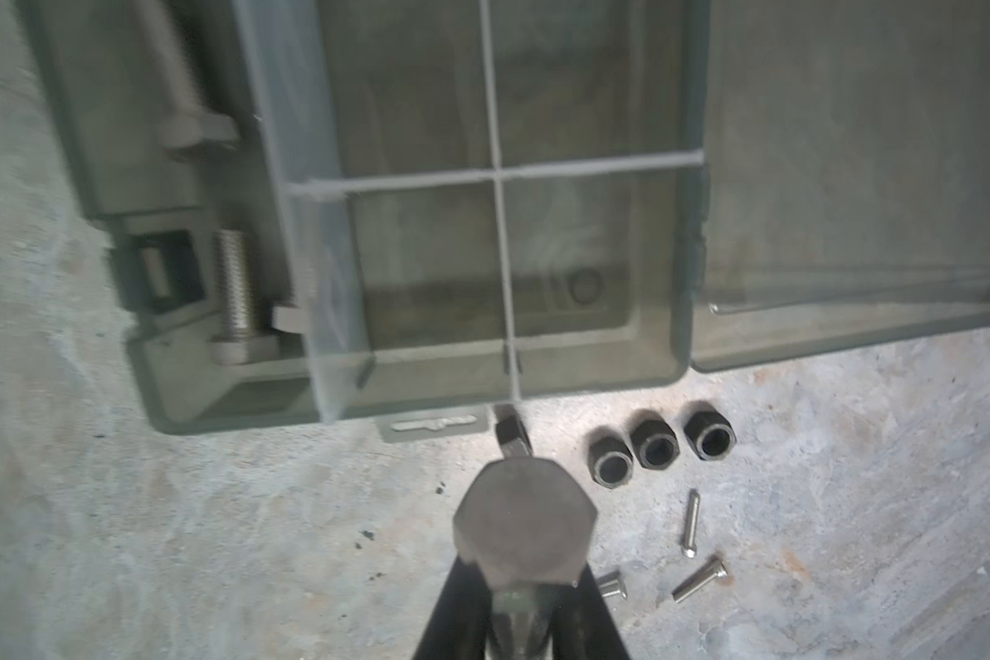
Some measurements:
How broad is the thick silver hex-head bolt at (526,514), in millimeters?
27 mm
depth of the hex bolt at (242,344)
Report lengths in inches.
6 in
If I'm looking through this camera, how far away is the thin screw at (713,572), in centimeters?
24 cm
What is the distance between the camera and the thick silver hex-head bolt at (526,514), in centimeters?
7 cm
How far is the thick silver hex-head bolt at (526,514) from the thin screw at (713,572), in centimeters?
23 cm
